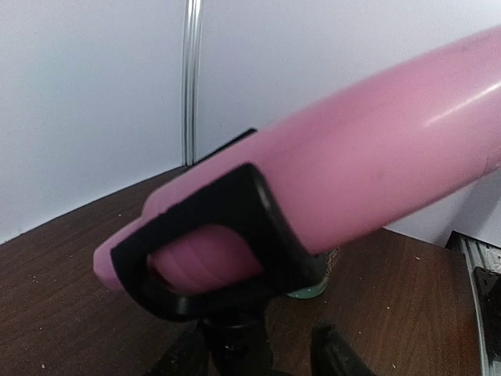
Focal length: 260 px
Input: Which side, left or right, should the arm veer to avoid clipping the pink microphone at 388,145?
Output: left
Input: If the wrist turned the camera toward the pink microphone at 388,145, would it be turning right or left?
Output: right
